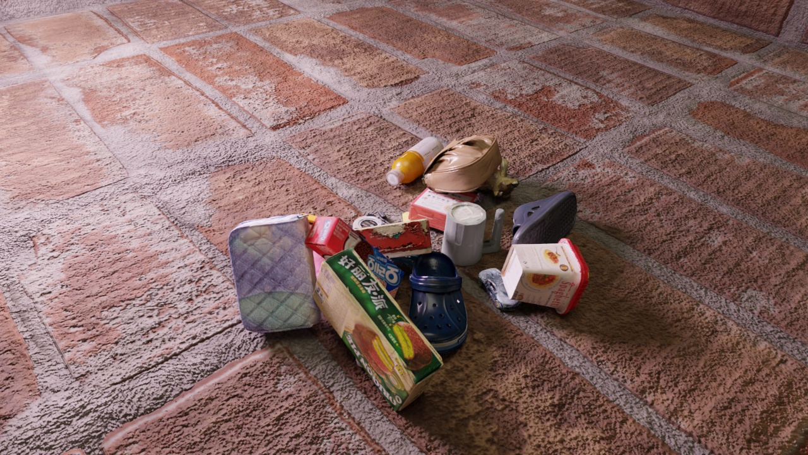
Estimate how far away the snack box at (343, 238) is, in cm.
101.0
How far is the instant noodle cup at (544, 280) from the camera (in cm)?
105.6
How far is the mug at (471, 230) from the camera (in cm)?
116.6
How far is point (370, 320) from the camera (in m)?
0.871
